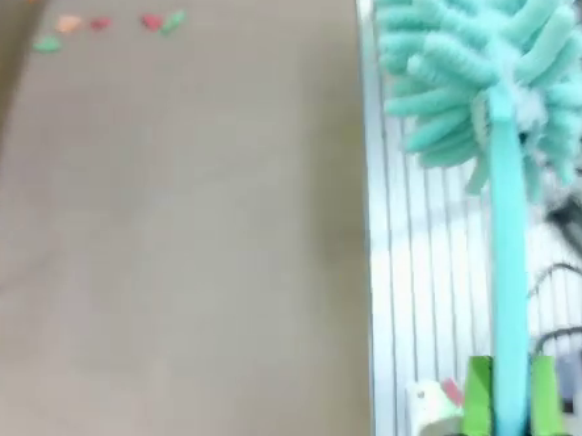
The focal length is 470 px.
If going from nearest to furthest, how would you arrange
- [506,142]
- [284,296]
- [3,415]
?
[506,142], [3,415], [284,296]

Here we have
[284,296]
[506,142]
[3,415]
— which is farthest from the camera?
[284,296]

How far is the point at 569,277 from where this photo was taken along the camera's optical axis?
630 mm

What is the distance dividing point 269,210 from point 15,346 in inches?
11.19

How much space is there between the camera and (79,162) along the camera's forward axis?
448mm

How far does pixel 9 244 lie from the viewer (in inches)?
15.47

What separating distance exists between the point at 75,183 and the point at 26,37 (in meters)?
0.216

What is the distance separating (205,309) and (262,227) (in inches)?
4.08

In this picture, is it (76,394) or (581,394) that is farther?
(581,394)

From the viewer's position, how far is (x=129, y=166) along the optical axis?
464 mm

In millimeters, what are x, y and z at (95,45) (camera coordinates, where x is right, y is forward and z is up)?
(-230, 508, 209)

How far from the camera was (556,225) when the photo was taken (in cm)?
65.4

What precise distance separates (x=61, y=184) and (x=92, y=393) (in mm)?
203

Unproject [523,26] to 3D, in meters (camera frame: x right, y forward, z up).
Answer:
(0.077, 0.138, 0.066)

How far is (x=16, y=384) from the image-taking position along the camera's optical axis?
13.69 inches

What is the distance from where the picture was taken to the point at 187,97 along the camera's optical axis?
51.9 centimetres

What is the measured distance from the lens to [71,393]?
0.362 m

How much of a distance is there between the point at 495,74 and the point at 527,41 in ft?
0.064

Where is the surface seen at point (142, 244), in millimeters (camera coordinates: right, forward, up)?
(-142, 437, -24)

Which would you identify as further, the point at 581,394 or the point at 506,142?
the point at 581,394

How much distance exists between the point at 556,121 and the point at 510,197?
0.159 feet

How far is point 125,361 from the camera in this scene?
1.278ft

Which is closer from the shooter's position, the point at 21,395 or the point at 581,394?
the point at 21,395
